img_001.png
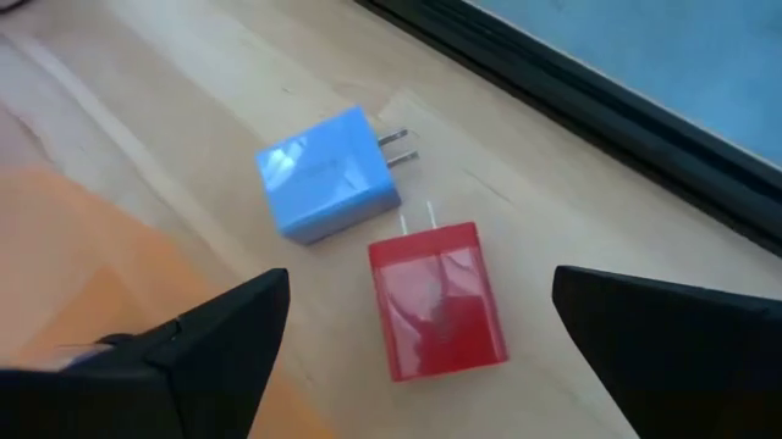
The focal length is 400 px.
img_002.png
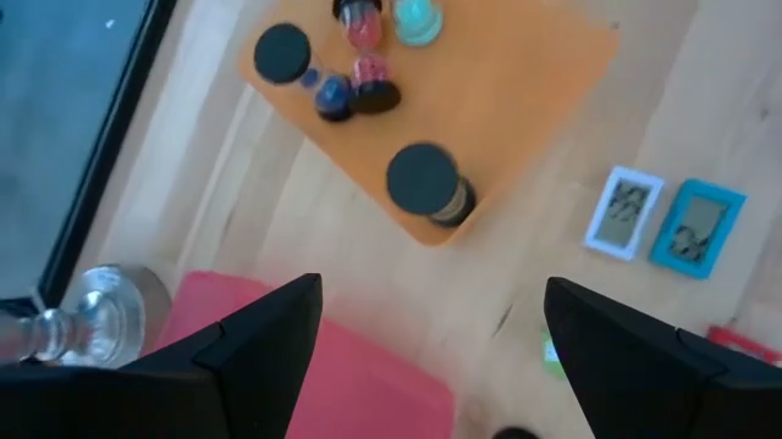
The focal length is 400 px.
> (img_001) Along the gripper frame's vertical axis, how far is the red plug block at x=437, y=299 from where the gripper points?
2.8 cm down
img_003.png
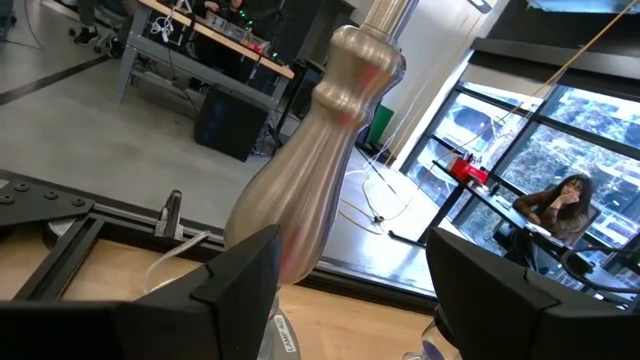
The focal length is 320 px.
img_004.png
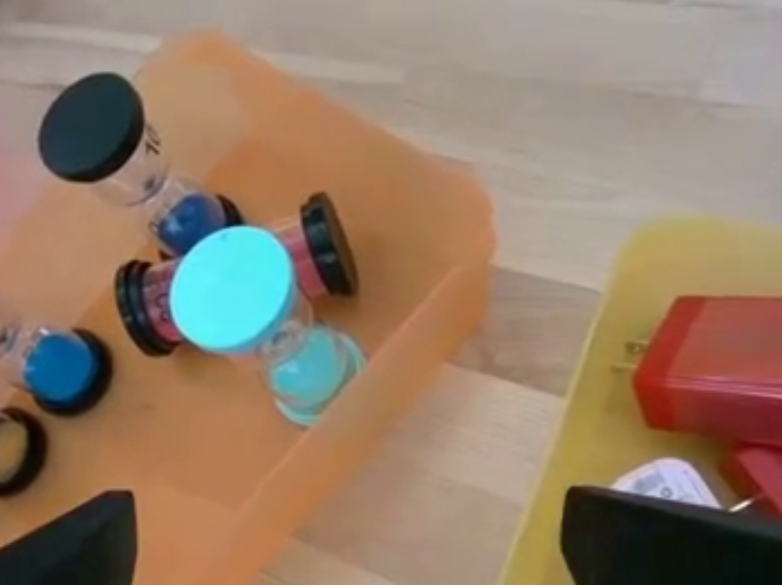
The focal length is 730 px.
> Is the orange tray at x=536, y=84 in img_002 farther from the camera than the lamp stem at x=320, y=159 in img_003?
yes
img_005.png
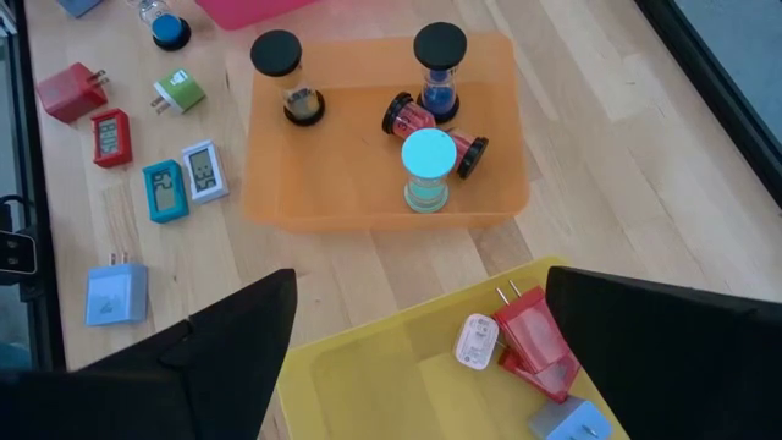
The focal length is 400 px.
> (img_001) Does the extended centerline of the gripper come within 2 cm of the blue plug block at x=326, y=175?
no
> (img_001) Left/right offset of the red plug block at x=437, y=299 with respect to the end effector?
0.8 cm to the right
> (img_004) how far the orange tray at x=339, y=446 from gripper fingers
17.0 cm
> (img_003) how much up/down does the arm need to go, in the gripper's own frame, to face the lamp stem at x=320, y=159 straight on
1.1 cm up
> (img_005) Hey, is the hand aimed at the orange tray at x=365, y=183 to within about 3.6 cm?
no
